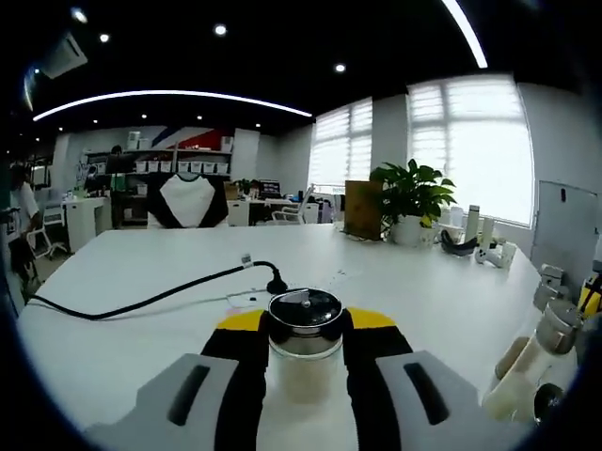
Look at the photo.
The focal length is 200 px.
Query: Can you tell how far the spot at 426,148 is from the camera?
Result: About 2054 mm.
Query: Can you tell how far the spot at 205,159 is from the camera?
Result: About 4106 mm.
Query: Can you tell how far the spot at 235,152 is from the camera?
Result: About 4500 mm.
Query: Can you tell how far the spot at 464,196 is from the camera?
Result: About 1703 mm.
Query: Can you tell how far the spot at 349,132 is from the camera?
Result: About 3214 mm.
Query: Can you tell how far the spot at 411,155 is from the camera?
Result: About 2250 mm.
